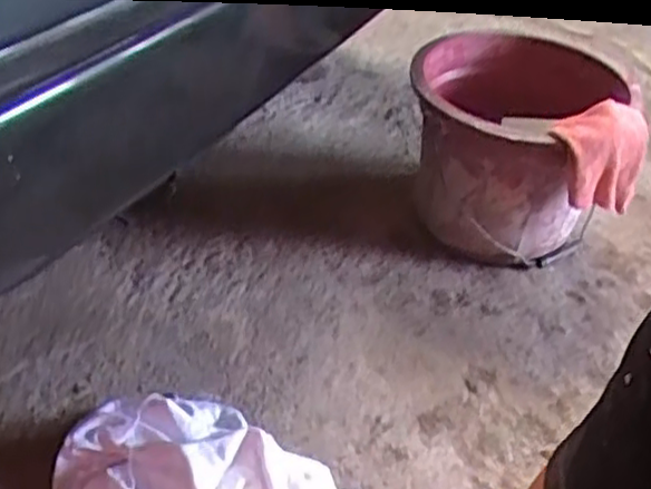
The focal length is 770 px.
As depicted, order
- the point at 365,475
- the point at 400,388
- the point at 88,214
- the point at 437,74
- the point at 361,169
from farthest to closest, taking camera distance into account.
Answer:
1. the point at 361,169
2. the point at 437,74
3. the point at 400,388
4. the point at 365,475
5. the point at 88,214

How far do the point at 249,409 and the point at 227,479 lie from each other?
10.1 centimetres

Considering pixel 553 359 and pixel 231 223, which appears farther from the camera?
pixel 231 223

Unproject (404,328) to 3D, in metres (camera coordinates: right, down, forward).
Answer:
(0.092, 0.098, 0.910)

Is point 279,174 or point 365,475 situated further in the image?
point 279,174

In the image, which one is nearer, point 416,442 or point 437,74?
point 416,442

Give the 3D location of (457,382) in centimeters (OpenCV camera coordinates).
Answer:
(14.7, 15.4, 86.2)

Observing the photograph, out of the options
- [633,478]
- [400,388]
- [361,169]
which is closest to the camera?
[633,478]

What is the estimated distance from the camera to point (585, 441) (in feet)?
1.18

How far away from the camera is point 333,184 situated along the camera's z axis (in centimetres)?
110.9

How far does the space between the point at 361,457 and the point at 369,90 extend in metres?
0.69

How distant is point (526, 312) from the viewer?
0.93 m

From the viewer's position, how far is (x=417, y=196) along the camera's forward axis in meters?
1.14

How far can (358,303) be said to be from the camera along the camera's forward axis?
92.8 centimetres

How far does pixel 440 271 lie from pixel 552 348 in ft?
0.55

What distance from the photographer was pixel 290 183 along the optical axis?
3.493 feet

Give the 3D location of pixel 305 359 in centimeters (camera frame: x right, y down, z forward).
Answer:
(-2.2, 12.7, 86.0)

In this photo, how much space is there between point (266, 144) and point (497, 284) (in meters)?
0.45

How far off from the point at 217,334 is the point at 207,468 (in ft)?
0.67

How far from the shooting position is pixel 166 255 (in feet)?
3.29

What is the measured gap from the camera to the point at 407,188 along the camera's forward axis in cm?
115.0

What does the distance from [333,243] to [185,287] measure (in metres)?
0.21

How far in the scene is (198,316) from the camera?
2.987ft
